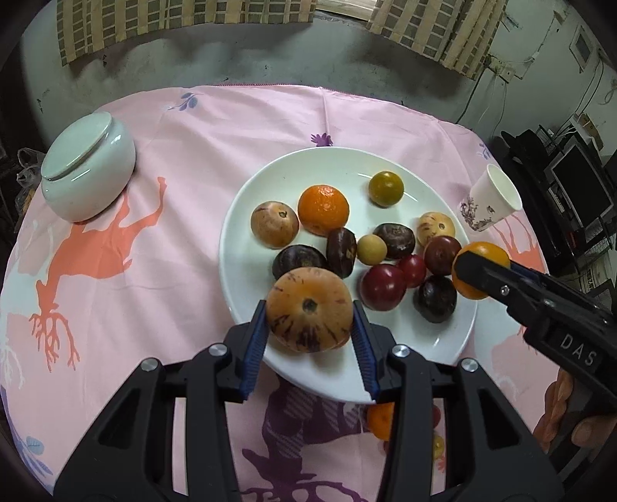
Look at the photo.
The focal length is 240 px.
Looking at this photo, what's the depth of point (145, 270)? 17.8 cm
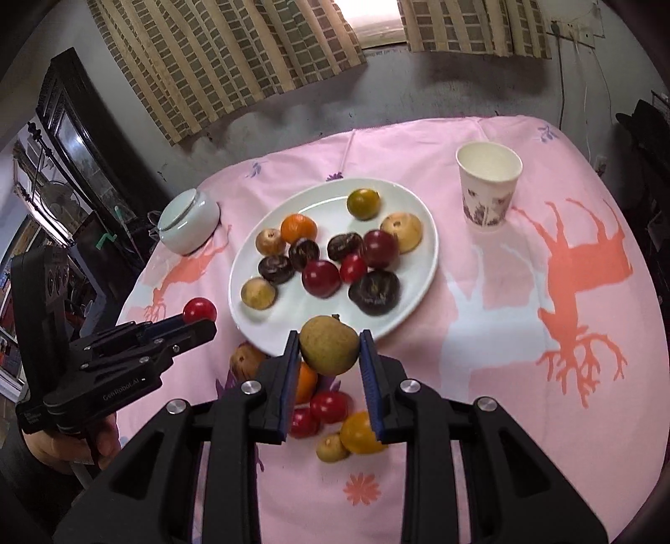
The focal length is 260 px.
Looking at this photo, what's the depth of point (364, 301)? 23.8 cm
